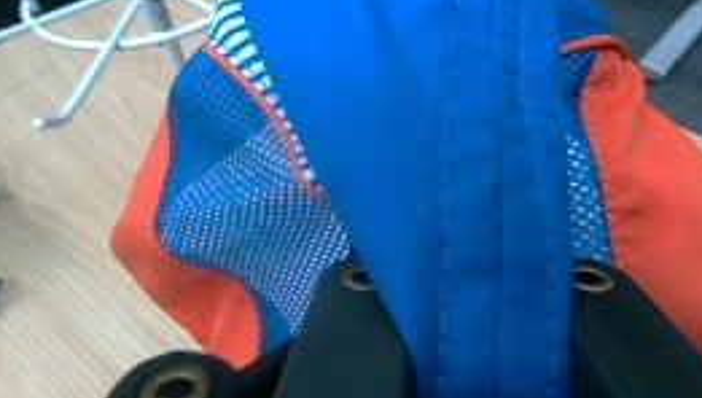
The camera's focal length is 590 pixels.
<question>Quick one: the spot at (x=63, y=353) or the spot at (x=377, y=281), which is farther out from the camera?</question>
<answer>spot at (x=63, y=353)</answer>
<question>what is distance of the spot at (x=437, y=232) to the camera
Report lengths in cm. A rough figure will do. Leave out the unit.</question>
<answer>7</answer>
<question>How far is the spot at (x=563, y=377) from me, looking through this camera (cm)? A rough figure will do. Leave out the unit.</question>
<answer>7</answer>
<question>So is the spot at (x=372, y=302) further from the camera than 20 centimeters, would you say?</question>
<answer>No.</answer>
